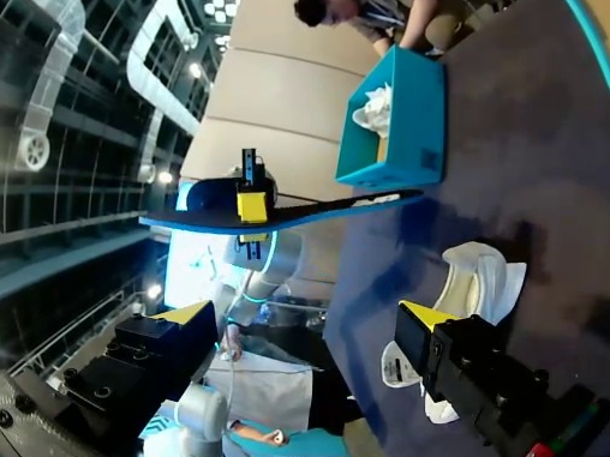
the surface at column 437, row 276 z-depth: 44.3 cm
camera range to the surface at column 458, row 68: 40.4 cm
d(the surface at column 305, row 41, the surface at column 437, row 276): 256.3 cm
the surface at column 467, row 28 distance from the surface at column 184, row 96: 656.1 cm
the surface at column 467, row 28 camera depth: 61.7 cm
